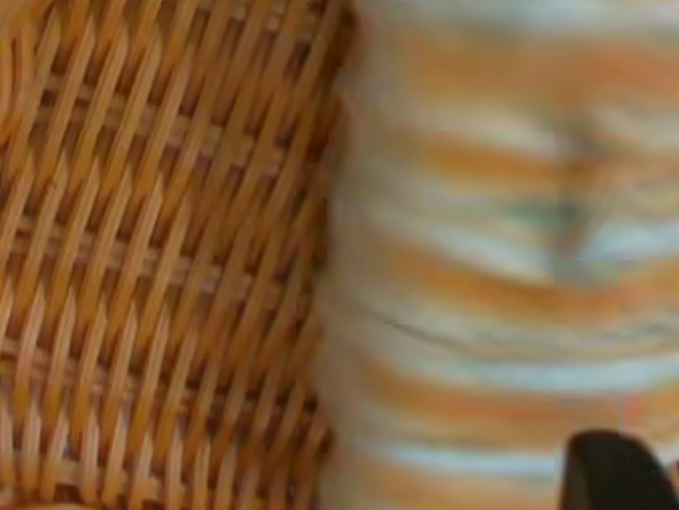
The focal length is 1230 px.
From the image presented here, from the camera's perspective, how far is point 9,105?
19.7cm

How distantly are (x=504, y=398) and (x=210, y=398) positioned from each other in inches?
2.34

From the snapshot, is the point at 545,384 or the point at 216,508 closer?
the point at 545,384

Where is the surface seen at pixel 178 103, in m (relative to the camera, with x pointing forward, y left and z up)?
(0.203, 0.027, 0.025)

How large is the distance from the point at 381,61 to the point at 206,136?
0.039m

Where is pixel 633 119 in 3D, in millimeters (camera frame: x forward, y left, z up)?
(172, -41, 19)

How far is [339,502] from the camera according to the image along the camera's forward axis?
8.54 inches

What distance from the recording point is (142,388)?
0.223 meters

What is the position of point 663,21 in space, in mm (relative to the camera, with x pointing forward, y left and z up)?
(167, -43, 31)

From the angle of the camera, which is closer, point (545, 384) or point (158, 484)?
point (545, 384)

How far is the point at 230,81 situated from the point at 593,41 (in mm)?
63

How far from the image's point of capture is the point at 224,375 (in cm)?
22.4

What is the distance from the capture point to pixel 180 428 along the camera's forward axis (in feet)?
0.746

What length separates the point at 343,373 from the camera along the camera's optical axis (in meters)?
0.205

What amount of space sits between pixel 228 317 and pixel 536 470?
6.0cm

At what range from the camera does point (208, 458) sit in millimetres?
230

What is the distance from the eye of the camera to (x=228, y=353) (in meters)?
0.223

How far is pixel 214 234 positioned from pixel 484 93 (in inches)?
2.39

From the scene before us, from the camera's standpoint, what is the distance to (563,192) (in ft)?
0.585
